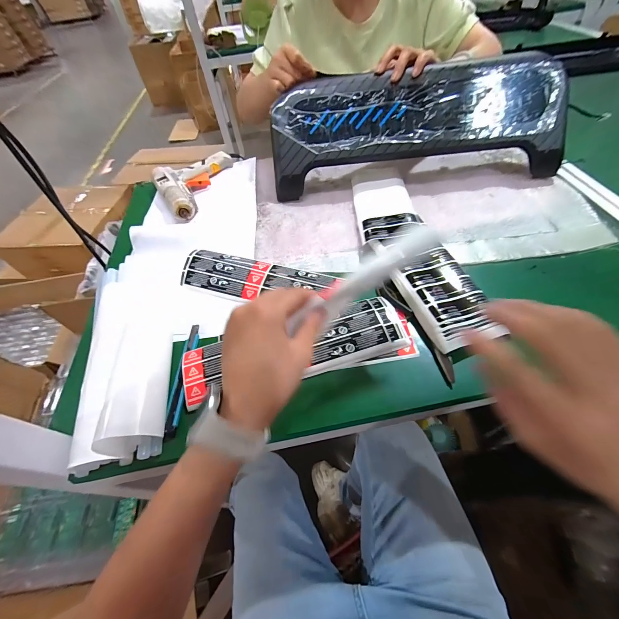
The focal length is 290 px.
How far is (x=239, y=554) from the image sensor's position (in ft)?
1.592

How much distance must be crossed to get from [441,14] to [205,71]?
125.1 centimetres

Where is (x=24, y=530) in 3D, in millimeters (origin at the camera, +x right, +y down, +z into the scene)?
(-680, 526, 687)

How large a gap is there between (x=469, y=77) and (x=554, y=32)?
1083mm

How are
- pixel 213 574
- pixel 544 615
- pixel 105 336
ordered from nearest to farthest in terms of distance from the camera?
pixel 105 336 < pixel 544 615 < pixel 213 574

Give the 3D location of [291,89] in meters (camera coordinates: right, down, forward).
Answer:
(-0.030, -0.368, 0.481)

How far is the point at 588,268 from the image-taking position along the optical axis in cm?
39.7

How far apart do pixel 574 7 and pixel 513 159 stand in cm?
157.5

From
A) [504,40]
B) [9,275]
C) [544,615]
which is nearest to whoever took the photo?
[544,615]

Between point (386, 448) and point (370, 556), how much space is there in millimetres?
150

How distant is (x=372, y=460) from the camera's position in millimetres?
505

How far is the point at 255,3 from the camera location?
1.189 metres

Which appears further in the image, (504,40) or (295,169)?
(504,40)

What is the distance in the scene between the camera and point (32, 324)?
142.9 centimetres

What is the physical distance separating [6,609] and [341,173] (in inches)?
48.42

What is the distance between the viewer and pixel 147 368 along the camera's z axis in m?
0.345

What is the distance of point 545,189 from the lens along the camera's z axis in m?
0.487

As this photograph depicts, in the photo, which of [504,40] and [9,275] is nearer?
[504,40]

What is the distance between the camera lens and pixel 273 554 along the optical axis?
453 mm

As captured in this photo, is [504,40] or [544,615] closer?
[544,615]

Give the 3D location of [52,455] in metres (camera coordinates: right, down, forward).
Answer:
(-0.252, 0.144, 0.283)

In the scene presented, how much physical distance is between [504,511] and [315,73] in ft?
3.005

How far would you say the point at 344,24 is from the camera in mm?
649
